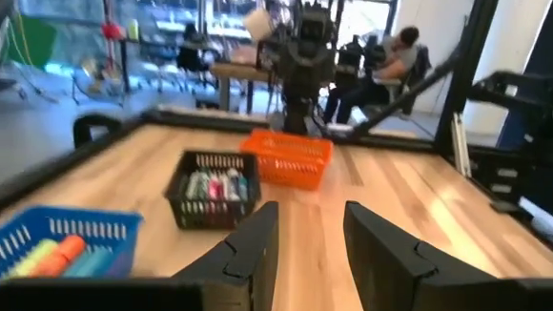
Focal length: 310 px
**What's the z-distance of the spot at (440, 3) from the camera, in cm? Round it.**
370 cm

**What's the z-distance of the spot at (408, 247) from the camera, in cm? Round it.**
7 cm

**What's the z-distance of the spot at (198, 135) from the camera, in cm? Round it.**
72 cm

**What's the z-distance of the spot at (156, 17) from the camera, in cm? Round it.**
419 cm

**What's the z-distance of the spot at (196, 203) from the camera, in cm? Round it.**
36 cm

